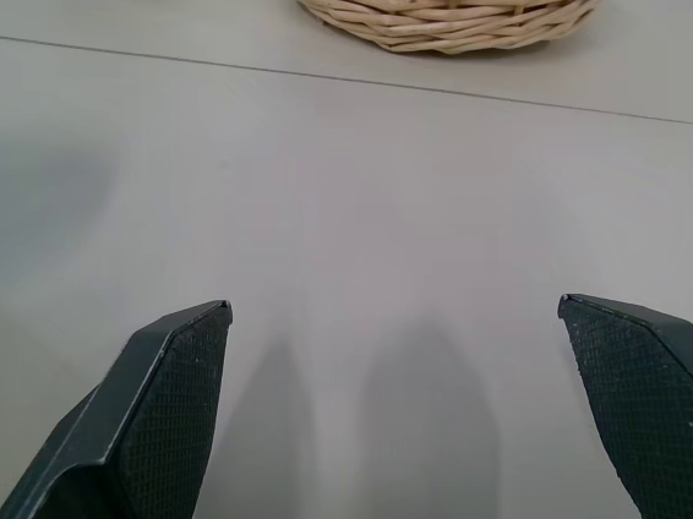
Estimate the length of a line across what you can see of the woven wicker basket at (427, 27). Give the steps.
Physical span ~ 12.5 cm
Endpoints: (334, 27), (578, 27)
Span in pixels = 578 - 334 = 244 px
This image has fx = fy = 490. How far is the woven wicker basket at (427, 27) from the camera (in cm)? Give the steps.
Depth = focal length * physical span / span in pixels = 490 * 12.5 / 244 = 25.1 cm
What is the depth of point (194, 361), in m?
0.08
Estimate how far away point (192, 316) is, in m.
0.08
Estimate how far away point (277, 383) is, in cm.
11.8
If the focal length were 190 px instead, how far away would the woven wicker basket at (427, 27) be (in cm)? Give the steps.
Depth = focal length * physical span / span in pixels = 190 * 12.5 / 244 = 9.7 cm
